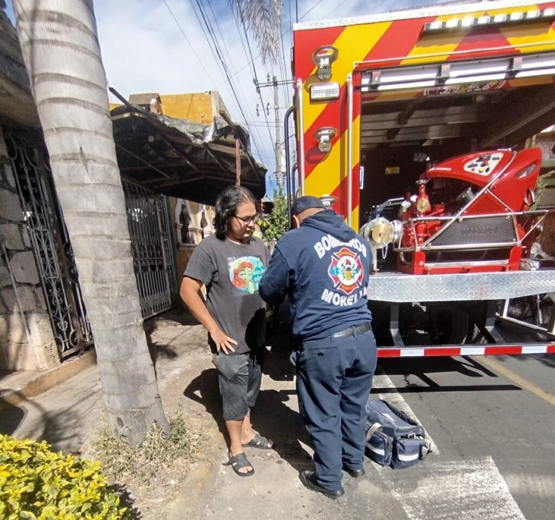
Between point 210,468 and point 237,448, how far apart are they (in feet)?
0.68

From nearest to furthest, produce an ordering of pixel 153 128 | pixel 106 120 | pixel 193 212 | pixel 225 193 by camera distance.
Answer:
pixel 106 120, pixel 225 193, pixel 153 128, pixel 193 212

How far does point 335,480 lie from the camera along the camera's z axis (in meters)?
1.88

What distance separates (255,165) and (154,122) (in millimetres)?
2137

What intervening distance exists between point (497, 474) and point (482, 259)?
1.62 m

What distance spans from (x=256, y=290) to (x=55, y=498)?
1.37 m

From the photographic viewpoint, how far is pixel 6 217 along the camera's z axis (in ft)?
9.82

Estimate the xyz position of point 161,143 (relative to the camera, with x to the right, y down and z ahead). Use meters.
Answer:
(-1.47, -1.47, 3.92)

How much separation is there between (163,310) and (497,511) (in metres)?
5.80

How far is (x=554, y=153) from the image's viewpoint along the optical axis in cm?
527

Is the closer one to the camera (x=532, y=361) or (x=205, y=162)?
(x=532, y=361)

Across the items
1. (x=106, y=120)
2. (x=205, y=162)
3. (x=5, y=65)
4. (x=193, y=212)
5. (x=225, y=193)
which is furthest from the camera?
(x=193, y=212)

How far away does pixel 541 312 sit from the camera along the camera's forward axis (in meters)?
3.12

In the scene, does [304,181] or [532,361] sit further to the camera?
[532,361]

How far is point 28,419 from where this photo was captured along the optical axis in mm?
2592

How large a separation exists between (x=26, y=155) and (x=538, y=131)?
19.0ft

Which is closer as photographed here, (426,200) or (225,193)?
(225,193)

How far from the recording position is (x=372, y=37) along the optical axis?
2.43 m

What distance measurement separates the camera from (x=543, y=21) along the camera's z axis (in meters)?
2.32

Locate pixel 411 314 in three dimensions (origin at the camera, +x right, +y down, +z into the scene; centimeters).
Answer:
(165, 68, 383)

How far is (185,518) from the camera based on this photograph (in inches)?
67.4

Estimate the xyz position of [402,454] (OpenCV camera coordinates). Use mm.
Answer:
(850, 1326, 2107)

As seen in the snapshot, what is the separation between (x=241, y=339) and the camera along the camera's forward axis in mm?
2045
